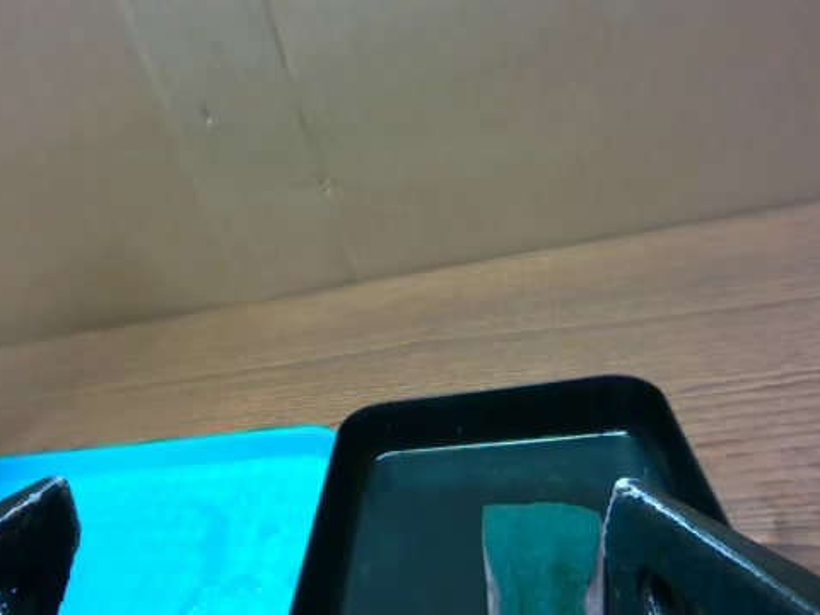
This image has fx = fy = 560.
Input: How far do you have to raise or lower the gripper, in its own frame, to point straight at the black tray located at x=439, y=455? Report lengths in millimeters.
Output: 166 millimeters down.
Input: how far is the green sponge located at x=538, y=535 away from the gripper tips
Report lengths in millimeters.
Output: ~197 millimeters.
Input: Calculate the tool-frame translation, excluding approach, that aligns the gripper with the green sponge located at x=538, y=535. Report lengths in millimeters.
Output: 91 millimeters to the right; 131 millimeters down.
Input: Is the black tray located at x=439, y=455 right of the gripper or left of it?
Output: Right.
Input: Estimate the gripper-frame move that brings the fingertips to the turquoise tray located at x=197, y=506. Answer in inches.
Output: 3.9 inches to the left; 8.6 inches down; 8.7 inches forward.
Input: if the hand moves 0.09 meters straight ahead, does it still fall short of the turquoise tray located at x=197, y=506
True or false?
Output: True.
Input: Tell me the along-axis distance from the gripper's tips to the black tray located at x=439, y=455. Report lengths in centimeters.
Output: ~21.5 centimeters.
